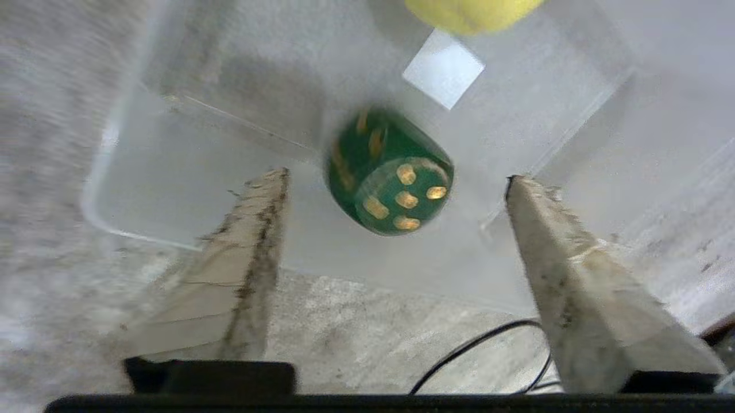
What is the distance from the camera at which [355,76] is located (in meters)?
0.192

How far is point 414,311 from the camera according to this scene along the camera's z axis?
351 millimetres

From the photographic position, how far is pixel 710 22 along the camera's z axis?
0.259 metres

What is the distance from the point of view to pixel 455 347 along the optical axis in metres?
0.431

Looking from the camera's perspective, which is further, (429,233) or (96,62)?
(429,233)

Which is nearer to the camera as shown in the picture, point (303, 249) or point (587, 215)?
point (303, 249)

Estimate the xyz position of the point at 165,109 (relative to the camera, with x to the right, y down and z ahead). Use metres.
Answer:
(-0.094, -0.045, 0.171)

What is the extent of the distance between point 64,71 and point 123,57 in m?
0.023

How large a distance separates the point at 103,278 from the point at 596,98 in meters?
0.340

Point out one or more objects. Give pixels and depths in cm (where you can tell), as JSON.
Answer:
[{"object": "thin black cable", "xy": [477, 339]}, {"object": "box", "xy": [171, 171], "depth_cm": 18.9}, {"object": "green die", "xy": [391, 171], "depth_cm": 17.4}, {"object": "tennis ball", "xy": [471, 14]}]

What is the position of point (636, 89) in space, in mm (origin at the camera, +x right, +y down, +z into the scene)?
(195, -87, 272)

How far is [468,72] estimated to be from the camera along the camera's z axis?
0.213 metres

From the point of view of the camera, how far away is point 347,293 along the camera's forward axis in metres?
0.298

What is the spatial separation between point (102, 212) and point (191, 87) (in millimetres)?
83

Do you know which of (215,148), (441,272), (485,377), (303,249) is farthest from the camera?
(485,377)

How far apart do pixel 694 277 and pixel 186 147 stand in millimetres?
721

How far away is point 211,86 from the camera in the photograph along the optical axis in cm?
17.1

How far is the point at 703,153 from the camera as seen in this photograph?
359 millimetres
